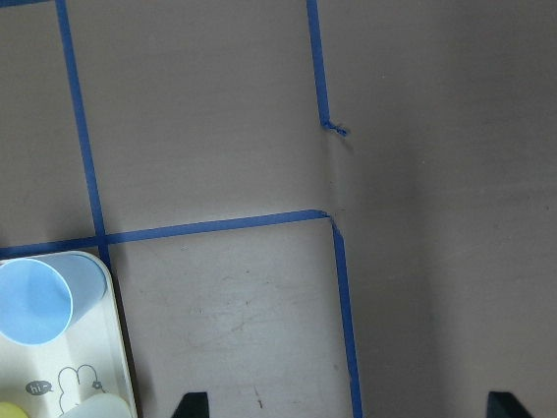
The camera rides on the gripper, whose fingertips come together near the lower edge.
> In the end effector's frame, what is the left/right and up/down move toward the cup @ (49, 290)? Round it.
left 29 cm, down 3 cm
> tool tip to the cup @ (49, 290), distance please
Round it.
41 cm
